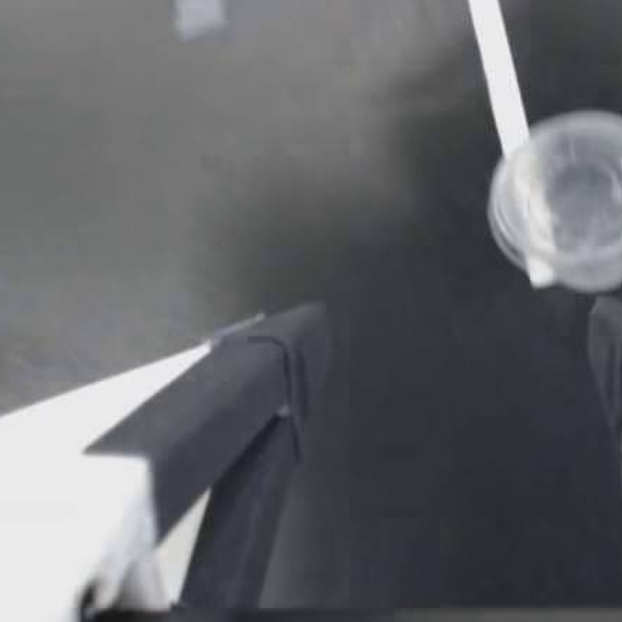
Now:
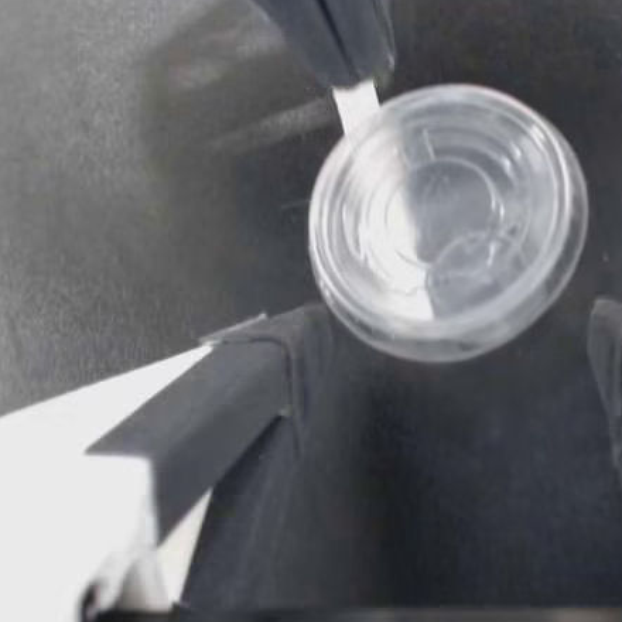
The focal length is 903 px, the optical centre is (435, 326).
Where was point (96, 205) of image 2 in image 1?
[323, 191]
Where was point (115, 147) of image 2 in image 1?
[338, 153]
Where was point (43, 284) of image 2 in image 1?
[283, 241]
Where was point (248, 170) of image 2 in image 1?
[433, 171]
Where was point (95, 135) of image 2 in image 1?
[324, 144]
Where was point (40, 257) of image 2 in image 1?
[281, 224]
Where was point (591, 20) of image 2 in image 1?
out of view
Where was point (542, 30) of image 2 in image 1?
out of view
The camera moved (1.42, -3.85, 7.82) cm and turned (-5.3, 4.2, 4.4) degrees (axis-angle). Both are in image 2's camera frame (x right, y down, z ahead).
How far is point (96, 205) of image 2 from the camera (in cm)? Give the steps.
Same point in image 1: (323, 191)
Lens distortion: small
Without the rotation = (323, 191) rotated by (5.3, -4.2, -4.4) degrees = (239, 114)
Shift in x = 239 - 96 = 143 px
Pixels from centre = 239 - 435 = -196 px
Depth = (focal length × move right - pixels from centre × move ahead) / shift = (903 × 1.42 - (-196) × 7.82) / 143 = (1282.26 - (-1532.72)) / 143 = 2814.98 / 143 = 19.7 cm
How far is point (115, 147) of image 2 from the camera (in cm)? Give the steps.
Same point in image 1: (338, 153)
Lens distortion: small
Without the rotation = (338, 153) rotated by (5.3, -4.2, -4.4) degrees = (251, 73)
Shift in x = 251 - 115 = 136 px
Pixels from centre = 251 - 435 = -184 px
Depth = (focal length × move right - pixels from centre × move ahead) / shift = (903 × 1.42 - (-184) × 7.82) / 136 = (1282.26 - (-1438.88)) / 136 = 2721.14 / 136 = 20.0 cm
